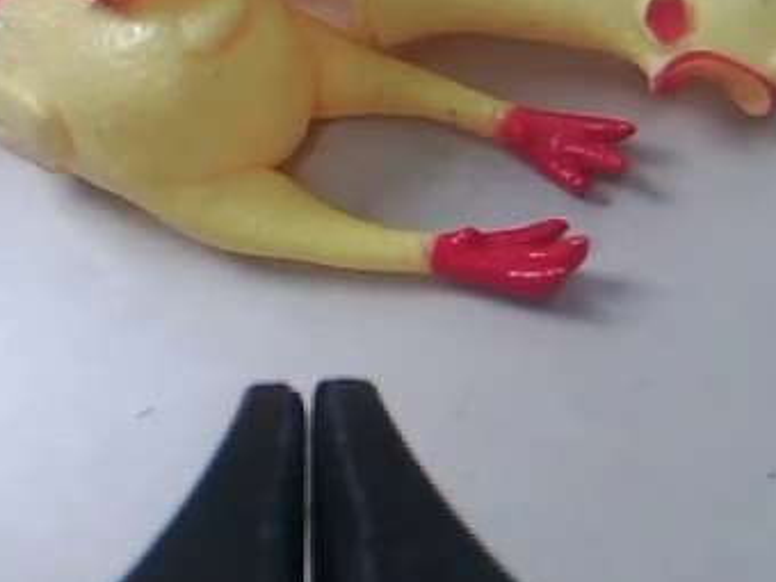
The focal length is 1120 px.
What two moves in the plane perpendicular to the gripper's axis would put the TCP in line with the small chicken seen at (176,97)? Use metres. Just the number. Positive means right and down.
-0.036, 0.027

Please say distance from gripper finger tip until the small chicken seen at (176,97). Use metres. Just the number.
0.224

